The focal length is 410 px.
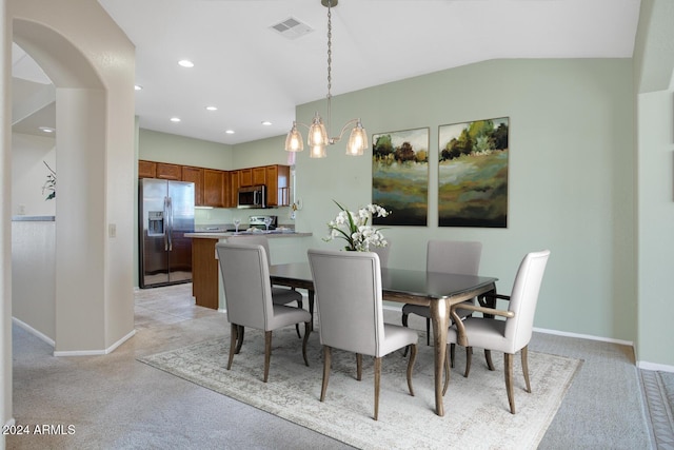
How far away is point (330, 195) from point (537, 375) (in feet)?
10.9

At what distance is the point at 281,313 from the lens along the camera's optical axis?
9.37ft

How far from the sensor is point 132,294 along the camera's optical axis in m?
3.79

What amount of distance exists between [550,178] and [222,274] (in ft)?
10.2

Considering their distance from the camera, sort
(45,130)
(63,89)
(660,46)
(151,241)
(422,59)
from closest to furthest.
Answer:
(660,46) < (63,89) < (422,59) < (45,130) < (151,241)

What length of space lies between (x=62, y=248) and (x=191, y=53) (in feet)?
7.06

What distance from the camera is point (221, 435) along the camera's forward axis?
2.05 meters

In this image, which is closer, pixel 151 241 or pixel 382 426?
pixel 382 426

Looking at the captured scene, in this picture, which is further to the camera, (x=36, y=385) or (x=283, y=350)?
(x=283, y=350)

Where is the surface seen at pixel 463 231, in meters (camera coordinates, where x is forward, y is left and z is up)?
(4.32, -1.35, -0.07)

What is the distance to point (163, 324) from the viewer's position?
14.0 feet

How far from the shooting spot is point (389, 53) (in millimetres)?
4016

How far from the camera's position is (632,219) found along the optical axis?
3.50 metres

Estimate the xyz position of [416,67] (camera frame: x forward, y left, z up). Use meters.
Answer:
(4.39, -0.86, 1.70)

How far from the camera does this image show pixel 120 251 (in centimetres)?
357

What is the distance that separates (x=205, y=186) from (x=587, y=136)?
631 centimetres

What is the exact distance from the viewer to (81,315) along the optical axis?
3275 mm

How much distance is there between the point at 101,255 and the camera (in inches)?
130

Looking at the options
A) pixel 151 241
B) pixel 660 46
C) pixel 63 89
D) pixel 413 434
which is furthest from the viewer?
pixel 151 241

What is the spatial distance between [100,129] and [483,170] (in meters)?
3.54

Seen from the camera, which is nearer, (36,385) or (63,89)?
(36,385)

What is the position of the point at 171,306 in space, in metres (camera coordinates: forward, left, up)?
(5.15, 2.10, -1.03)

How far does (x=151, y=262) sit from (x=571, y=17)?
20.3 feet
